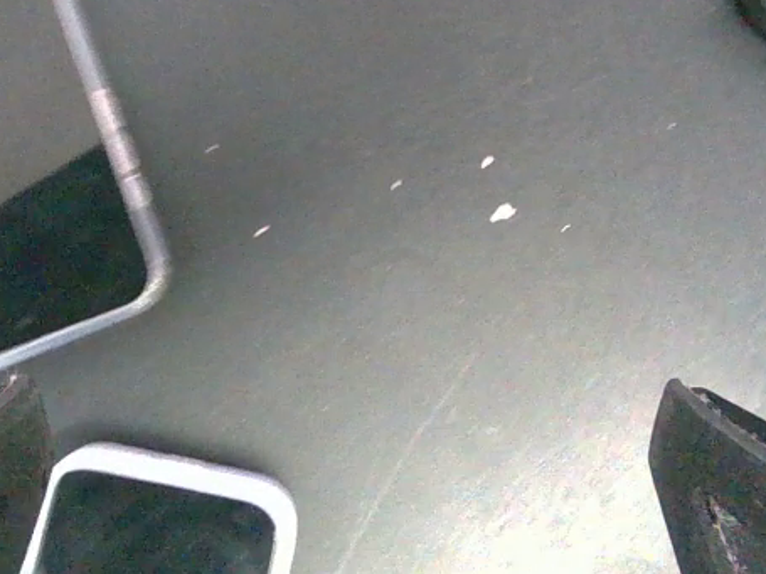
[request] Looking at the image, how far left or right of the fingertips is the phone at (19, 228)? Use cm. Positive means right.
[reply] -10.6
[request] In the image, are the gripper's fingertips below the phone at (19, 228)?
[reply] yes
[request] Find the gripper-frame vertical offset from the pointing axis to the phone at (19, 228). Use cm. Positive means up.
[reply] -2.8
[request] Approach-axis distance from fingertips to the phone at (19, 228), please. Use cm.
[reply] 11.0
